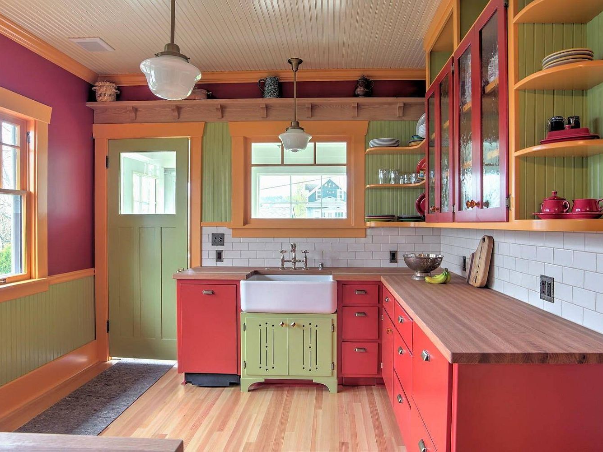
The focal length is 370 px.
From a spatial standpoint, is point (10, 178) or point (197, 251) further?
point (197, 251)

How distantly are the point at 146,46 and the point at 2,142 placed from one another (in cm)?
121

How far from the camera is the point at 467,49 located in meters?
1.90

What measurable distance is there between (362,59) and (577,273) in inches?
91.7

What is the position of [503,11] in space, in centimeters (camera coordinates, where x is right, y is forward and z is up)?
(84, 149, 89)

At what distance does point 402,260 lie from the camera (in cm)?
328

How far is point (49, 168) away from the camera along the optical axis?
2.93m

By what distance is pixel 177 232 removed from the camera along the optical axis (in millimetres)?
3391

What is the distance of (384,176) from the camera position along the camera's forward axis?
3.15 metres

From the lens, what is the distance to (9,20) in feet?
8.22

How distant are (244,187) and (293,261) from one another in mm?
833

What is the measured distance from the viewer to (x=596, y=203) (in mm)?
1198

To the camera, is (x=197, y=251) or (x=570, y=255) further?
(x=197, y=251)

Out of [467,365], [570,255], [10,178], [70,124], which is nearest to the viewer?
[467,365]

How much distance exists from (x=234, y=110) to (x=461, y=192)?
2176mm

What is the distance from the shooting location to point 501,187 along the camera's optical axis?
152 cm

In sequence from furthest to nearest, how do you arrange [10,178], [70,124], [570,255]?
[70,124], [10,178], [570,255]

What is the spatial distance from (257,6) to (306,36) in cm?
48

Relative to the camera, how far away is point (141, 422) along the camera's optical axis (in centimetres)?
238

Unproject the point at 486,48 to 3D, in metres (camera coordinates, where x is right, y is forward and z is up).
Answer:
(0.86, 1.68, 0.83)

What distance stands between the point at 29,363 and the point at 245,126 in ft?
8.08

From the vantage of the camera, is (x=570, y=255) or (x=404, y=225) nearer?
(x=570, y=255)

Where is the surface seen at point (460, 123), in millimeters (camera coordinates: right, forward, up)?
(888, 2012, 572)
